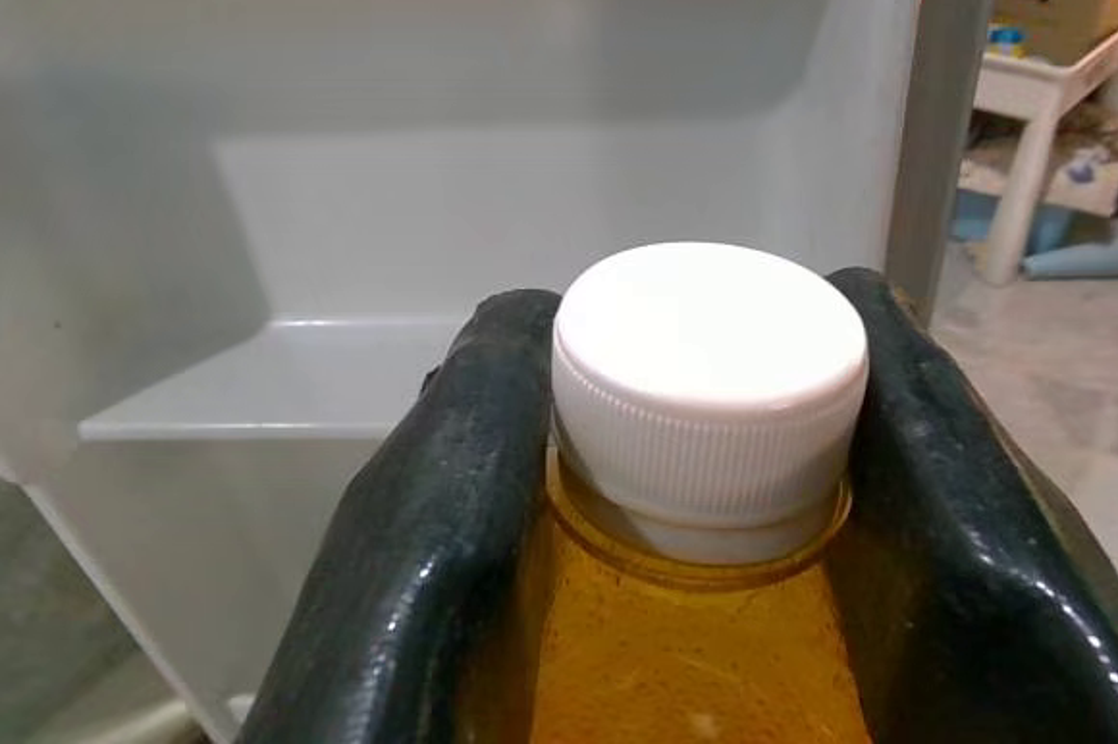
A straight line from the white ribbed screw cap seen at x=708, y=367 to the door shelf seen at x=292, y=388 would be 31 cm long.
